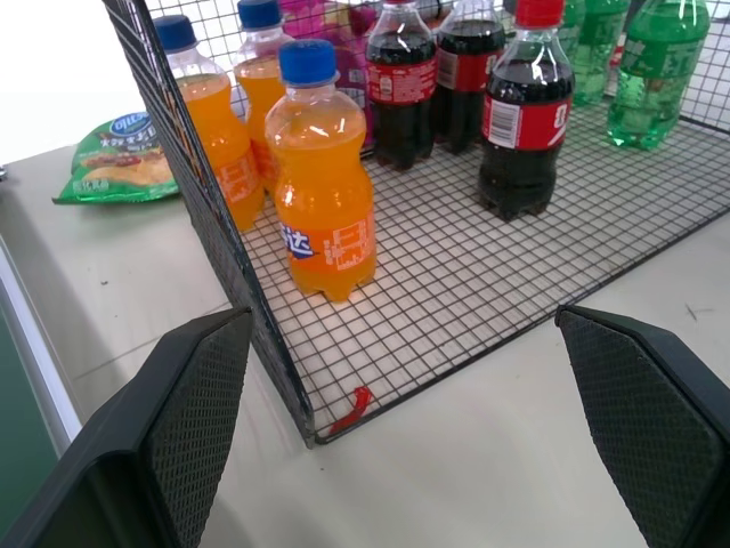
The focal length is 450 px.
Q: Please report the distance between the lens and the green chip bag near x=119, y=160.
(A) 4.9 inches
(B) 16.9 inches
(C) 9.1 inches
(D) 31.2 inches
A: B
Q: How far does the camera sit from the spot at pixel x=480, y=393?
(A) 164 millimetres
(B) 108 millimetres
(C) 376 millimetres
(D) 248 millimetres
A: D
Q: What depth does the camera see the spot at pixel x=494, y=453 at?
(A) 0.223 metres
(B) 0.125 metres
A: A
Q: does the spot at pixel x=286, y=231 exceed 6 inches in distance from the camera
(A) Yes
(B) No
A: A
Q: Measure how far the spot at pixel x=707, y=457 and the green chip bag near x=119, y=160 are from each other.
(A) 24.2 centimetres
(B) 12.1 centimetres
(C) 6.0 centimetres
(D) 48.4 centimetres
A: D
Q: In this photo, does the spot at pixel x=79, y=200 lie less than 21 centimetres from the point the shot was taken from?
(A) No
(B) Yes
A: A
